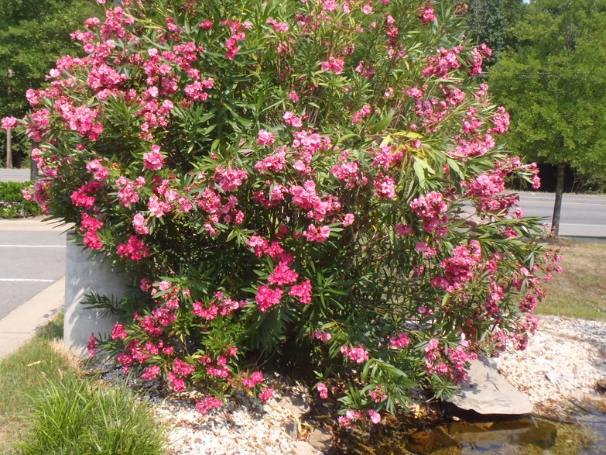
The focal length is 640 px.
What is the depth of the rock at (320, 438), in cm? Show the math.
Edge pixels: (309, 434), (331, 445)
Physical size ≈ 13.5 cm
Size in the image = √((331 − 309)² + (445 − 434)²) = 25 px
Depth = focal length × physical size ÷ size in the image = 640 × 13.5 ÷ 25 = 345.6 cm
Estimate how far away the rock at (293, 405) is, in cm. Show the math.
Edge pixels: (283, 397), (305, 413)
Physical size ≈ 15.5 cm
Size in the image = √((305 − 283)² + (413 − 397)²) = 27 px
Depth = focal length × physical size ÷ size in the image = 640 × 15.5 ÷ 27 = 367.4 cm
